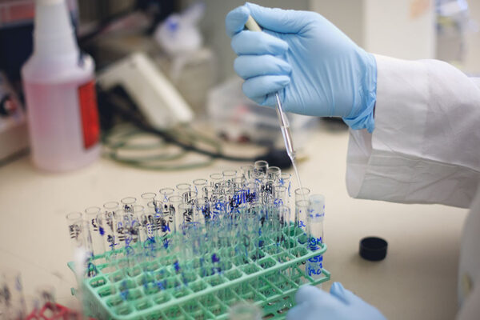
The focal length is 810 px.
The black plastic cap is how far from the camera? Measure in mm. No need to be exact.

774 mm or so.

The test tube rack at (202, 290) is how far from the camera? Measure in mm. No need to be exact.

655 mm or so.

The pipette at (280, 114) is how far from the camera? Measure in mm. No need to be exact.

770 mm or so.

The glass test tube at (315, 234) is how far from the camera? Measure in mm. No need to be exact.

721 mm or so.

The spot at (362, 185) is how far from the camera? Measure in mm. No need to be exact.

800 mm or so.

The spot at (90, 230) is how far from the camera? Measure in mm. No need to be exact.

705 mm or so.

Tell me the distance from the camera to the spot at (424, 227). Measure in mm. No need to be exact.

The camera is 839 mm from the spot at (424, 227).

